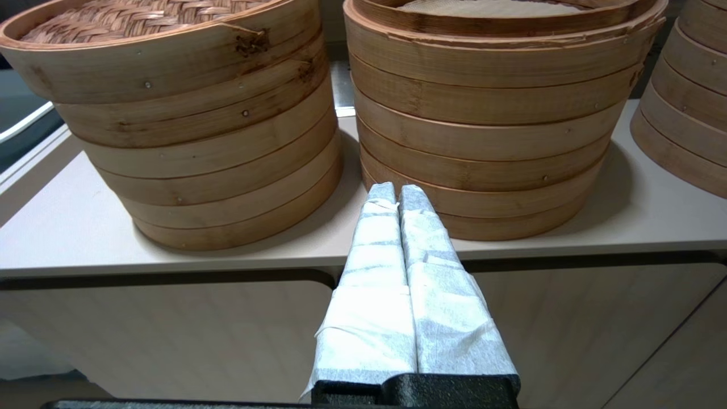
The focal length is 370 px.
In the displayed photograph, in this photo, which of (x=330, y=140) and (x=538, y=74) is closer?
(x=538, y=74)

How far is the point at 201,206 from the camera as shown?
0.325m

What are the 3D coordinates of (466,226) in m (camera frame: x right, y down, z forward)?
(0.094, 0.017, 0.339)

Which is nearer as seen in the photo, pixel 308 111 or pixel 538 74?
pixel 538 74

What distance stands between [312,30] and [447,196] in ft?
0.602

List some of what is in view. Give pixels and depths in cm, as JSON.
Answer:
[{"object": "worktop", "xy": [68, 226], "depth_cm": 40.4}]

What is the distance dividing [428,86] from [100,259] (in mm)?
353

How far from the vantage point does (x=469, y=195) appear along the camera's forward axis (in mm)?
317

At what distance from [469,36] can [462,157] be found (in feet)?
0.293

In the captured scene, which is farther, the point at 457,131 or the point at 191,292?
the point at 191,292

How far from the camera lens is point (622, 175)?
399 mm

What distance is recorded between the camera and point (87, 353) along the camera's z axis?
1.543 feet

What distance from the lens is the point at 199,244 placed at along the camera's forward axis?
354 mm

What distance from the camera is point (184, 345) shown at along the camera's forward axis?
449 mm

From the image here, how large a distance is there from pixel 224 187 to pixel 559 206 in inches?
11.77

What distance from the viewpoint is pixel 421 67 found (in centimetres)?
26.6

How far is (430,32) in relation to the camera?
25.9 cm

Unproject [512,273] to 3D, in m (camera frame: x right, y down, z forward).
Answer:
(0.145, 0.064, 0.362)
